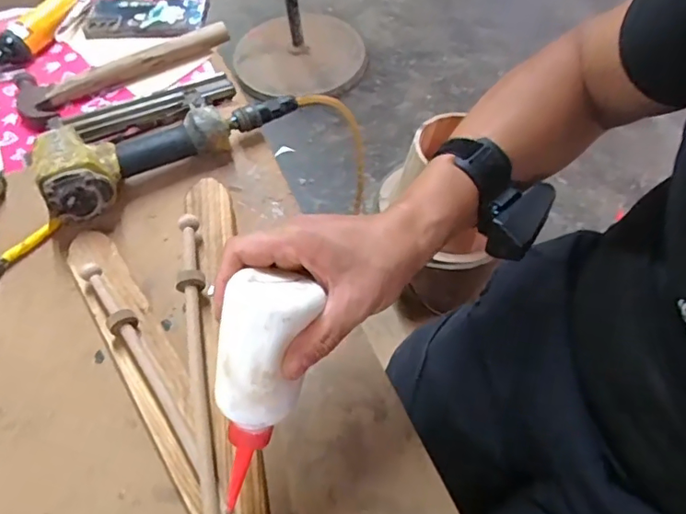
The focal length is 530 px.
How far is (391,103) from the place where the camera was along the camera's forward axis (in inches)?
58.11

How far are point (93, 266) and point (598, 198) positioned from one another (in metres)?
1.188

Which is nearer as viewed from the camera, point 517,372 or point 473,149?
point 473,149

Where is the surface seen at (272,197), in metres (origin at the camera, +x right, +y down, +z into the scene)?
(-0.076, -0.065, 0.593)

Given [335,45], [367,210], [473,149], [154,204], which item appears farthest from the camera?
[335,45]

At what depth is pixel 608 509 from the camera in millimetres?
418

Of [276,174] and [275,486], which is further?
[276,174]

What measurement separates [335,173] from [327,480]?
1.049 m

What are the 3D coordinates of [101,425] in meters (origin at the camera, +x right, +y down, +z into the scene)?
(-0.204, 0.144, 0.469)

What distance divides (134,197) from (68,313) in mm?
138

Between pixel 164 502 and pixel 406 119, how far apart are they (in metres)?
1.260

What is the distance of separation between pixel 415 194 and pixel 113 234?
350 millimetres

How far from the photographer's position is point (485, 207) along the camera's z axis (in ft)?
1.294

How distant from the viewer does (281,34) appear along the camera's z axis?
1.618 metres

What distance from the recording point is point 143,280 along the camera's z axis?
1.778ft

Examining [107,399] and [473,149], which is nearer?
[473,149]

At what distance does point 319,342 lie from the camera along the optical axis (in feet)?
1.113

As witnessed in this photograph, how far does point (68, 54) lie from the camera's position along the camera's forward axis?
0.740 m

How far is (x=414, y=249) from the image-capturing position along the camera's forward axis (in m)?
0.364

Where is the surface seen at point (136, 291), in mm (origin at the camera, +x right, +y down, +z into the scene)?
(-195, 34, 525)

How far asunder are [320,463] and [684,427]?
0.912ft

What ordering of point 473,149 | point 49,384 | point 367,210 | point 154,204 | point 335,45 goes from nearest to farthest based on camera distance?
point 473,149, point 49,384, point 154,204, point 367,210, point 335,45

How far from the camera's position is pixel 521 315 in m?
0.499
